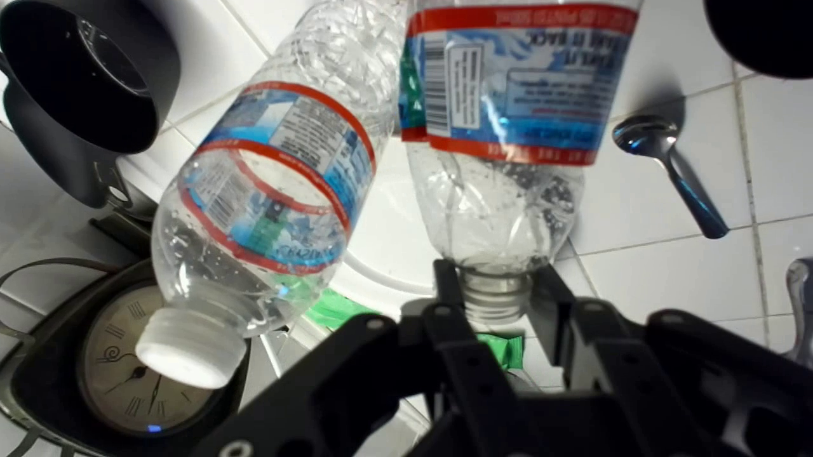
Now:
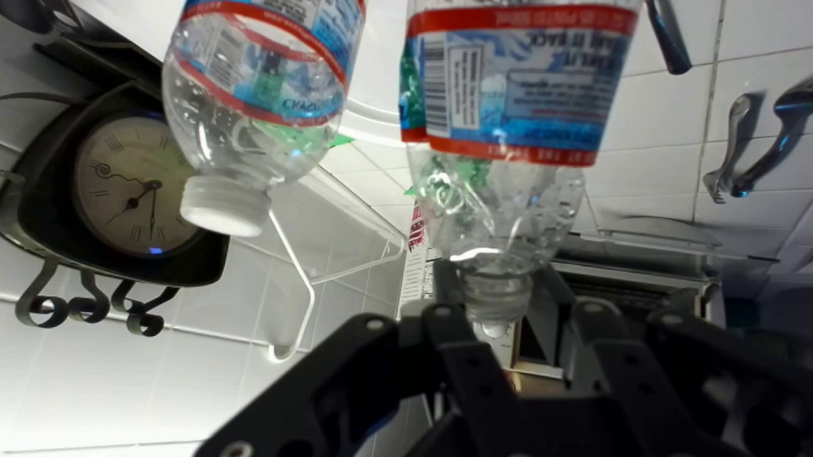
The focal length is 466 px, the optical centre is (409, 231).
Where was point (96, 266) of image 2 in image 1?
[80, 443]
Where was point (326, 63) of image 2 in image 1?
[332, 208]
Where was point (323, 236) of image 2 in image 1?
hidden
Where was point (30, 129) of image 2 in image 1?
[62, 296]
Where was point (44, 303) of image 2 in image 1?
out of view
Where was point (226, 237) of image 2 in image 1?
hidden
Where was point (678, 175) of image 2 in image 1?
hidden
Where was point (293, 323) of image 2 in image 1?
out of view
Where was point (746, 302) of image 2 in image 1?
out of view
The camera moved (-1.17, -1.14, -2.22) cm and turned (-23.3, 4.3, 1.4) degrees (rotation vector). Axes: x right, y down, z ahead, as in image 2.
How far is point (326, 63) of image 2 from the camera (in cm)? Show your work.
In image 1: (332, 208)
Lens distortion: small
With the camera's turn undone = (332, 208) rotated by (23.3, -4.3, -1.4) degrees = (281, 3)
Shift in y = 3 - 63 = -60 px
Pixels from centre = 3 - 231 = -228 px
Depth = (focal length * move down - pixels from centre * move ahead) / shift = (466 * (-1.14) - (-228) * (-2.22)) / (-60) = (-531.24 - 506.16) / (-60) = -1037.4 / (-60) = 17.3 cm
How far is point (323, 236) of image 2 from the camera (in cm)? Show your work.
In image 1: hidden, so can't triangulate
Estimated depth ~ 70.4 cm
